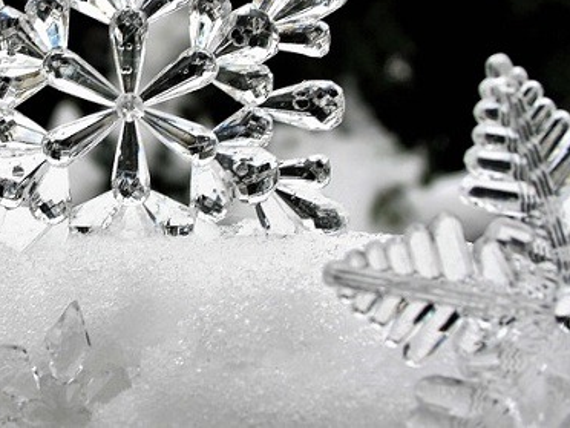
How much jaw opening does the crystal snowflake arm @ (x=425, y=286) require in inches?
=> approximately 1.1 inches
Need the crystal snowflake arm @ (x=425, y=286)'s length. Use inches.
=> approximately 1.7 inches
